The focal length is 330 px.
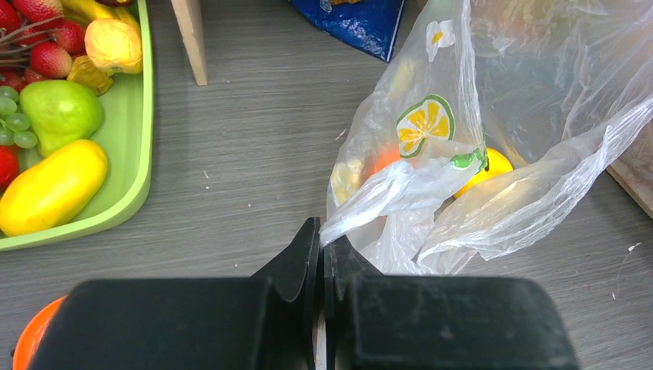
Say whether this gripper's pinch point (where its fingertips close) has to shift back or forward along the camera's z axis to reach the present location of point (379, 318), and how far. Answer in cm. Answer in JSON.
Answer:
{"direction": "back", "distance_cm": 11.3}

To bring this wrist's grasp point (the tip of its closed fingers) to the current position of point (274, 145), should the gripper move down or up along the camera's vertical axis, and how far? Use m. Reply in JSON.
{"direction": "up", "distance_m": 0.072}

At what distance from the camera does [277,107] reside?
1.529ft

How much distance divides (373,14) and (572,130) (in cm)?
34.4

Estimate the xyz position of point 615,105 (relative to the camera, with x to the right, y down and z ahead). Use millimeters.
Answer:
(238, -66, 271)

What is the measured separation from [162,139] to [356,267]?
404 millimetres

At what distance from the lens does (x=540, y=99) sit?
1.166 feet

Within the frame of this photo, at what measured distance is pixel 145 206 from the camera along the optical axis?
38.8 cm

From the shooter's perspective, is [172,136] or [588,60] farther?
[172,136]

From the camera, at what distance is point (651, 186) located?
474mm

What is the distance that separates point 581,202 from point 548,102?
0.744ft

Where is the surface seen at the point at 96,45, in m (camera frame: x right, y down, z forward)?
(-0.247, -0.151, 0.354)

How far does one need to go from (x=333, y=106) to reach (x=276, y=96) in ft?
0.271

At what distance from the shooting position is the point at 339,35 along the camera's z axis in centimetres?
52.2

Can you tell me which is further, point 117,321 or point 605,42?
point 605,42

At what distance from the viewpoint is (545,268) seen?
0.437 m

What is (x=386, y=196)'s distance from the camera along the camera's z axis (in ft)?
0.392

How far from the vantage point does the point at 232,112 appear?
45.2 centimetres

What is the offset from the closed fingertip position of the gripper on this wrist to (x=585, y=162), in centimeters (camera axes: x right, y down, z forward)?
(17.9, -3.4, 7.3)

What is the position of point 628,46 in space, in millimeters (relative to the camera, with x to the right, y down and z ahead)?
(234, -108, 255)

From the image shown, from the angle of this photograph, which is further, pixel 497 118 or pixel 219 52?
pixel 219 52

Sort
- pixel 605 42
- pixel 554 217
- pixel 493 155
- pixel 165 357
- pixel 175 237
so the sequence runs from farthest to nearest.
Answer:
1. pixel 493 155
2. pixel 175 237
3. pixel 605 42
4. pixel 554 217
5. pixel 165 357

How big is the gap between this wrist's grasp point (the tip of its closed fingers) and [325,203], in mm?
274

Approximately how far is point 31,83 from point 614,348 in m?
0.747

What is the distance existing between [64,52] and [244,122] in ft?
0.697

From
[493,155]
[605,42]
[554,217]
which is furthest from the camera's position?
[493,155]

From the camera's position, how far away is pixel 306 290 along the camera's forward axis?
8.3 centimetres
